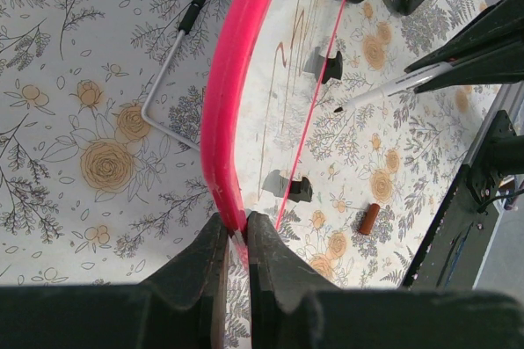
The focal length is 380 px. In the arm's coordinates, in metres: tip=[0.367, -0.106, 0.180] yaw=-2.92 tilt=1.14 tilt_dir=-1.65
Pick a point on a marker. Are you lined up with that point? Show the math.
Marker: at (418, 77)
Spot straight below the gripper: (125, 230)
Error right in the image: about 0.149 m
Error up in the image: about 0.103 m
Image right, in the arm's axes = (cos(yaw), sin(yaw)) = (cos(-2.92), sin(-2.92)) = (-0.976, -0.220)
Image up, in the arm's axes = (-sin(yaw), cos(yaw)) = (0.220, -0.976)
Move = error right * image right + error up * image up = 0.149 * (-0.976, -0.220) + 0.103 * (0.220, -0.976) = (-0.123, -0.133) m
Goal = tip + move = (0.367, -0.106) + (-0.123, -0.133) = (0.244, -0.239) m
Length of the move = sqrt((-0.123)^2 + (-0.133)^2) = 0.181 m
Lined up (within 0.02 m)? 0.181 >= 0.02, so no
